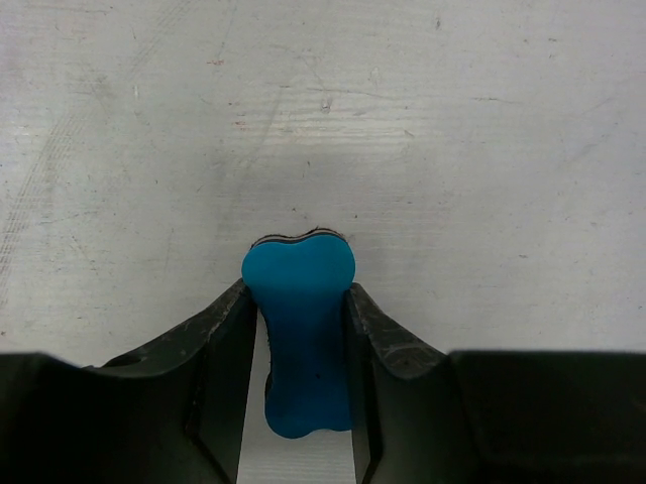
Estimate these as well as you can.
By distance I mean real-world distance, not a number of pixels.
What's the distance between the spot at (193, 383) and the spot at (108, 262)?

4 inches

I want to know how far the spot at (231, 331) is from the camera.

4 inches

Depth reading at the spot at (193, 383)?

3 inches

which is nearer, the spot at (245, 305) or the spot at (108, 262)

the spot at (245, 305)

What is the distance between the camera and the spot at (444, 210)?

6 inches

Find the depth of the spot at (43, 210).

6 inches

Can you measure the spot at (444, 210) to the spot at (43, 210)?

6 inches

